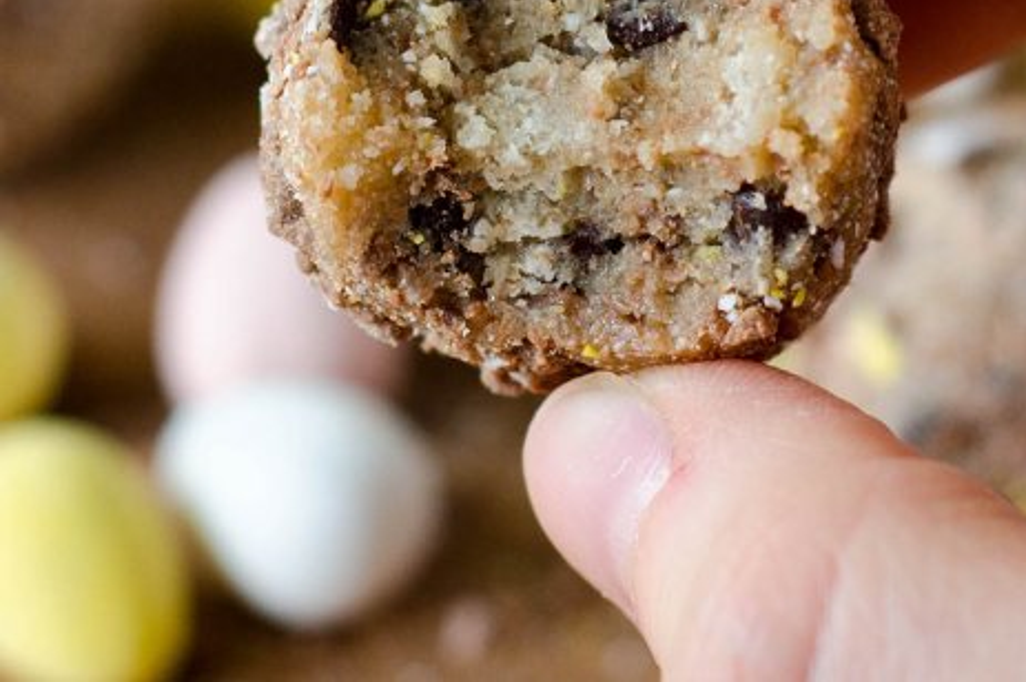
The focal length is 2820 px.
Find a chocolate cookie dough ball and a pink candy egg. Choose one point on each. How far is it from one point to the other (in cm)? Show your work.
Chocolate cookie dough ball: pixel (583, 100), depth ≈ 16.0 cm
Pink candy egg: pixel (251, 304), depth ≈ 21.8 cm
Gap in the image plane ≈ 3.1 cm
Depth gap = 21.8 - 16.0 = 5.8 cm
Distance = sqrt(gap in the image plane^2 + depth gap^2) = sqrt(3.1^2 + 5.8^2) = 6.6 cm
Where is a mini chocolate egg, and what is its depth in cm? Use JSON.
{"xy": [304, 497], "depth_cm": 20.9}
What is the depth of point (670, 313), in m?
0.159
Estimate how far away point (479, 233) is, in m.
0.159
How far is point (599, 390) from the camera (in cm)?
16.0
